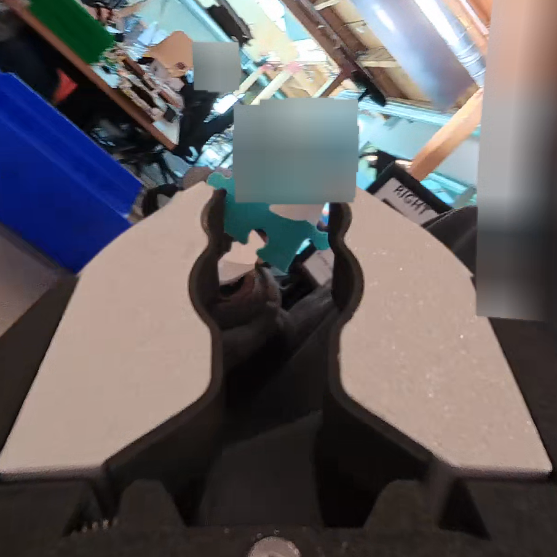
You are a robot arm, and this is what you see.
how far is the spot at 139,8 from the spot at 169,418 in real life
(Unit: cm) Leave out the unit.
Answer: 345.2
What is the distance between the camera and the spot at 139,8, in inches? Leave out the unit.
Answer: 115.4
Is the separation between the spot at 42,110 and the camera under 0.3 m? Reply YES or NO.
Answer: NO.
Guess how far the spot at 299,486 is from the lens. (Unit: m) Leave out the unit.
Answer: 0.424
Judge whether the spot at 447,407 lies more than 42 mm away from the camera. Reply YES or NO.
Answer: YES.
